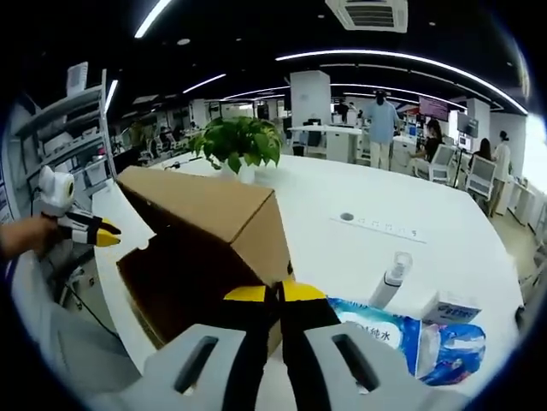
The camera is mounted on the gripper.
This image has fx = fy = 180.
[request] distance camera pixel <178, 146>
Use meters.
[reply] 4.696 m
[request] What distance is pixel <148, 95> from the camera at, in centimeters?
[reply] 418.2 cm
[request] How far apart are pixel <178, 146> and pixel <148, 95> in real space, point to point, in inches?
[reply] 96.6 in
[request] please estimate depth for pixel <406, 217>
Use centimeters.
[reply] 46.1 cm
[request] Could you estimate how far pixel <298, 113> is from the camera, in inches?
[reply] 203.4 in
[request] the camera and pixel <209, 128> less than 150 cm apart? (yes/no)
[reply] yes
